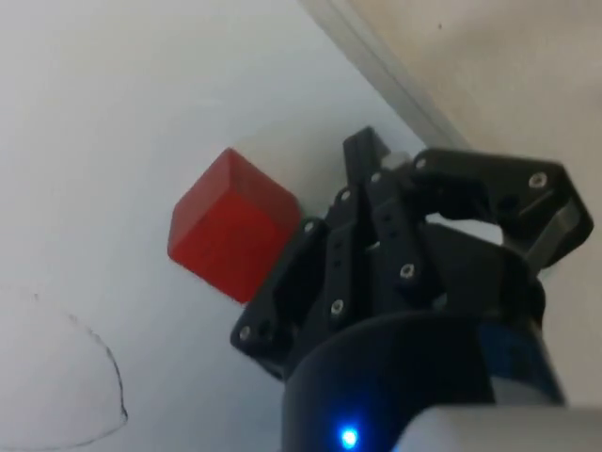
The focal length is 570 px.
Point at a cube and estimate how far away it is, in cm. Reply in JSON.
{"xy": [230, 227], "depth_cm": 26.8}
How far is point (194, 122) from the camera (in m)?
0.295
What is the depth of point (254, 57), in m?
0.281
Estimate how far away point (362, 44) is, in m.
0.281
